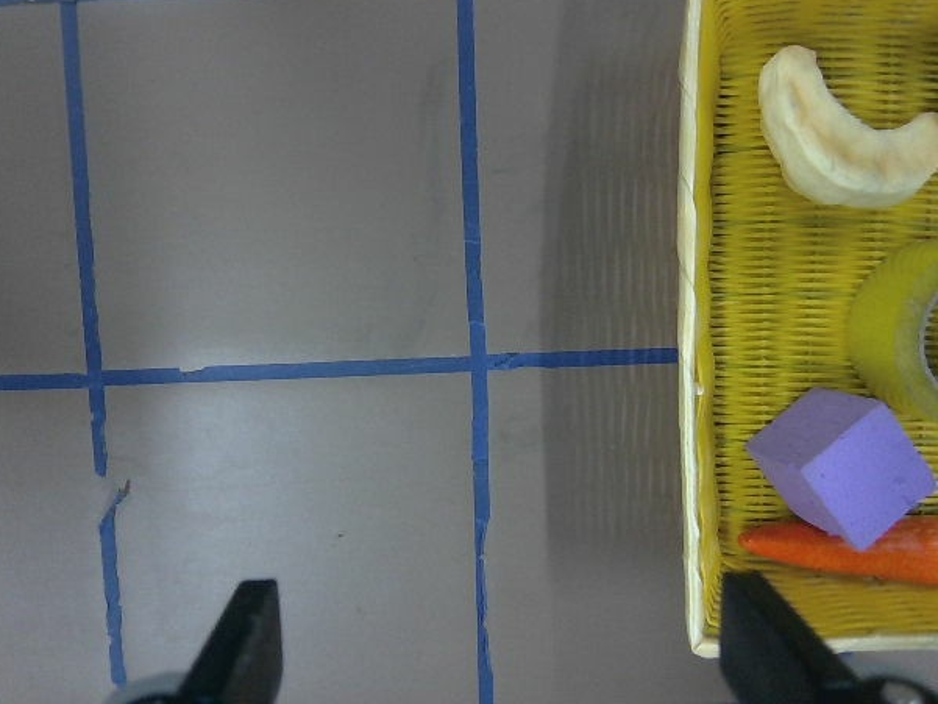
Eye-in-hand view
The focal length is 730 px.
Input: how far forward must the claw go to be level with the tape seen at (898, 297)
Output: Around 25.3cm forward.
Input: Gripper-to-tape seen at (898, 297) alignment offset, please.
Output: Jog 24.3cm to the right and 4.8cm up.
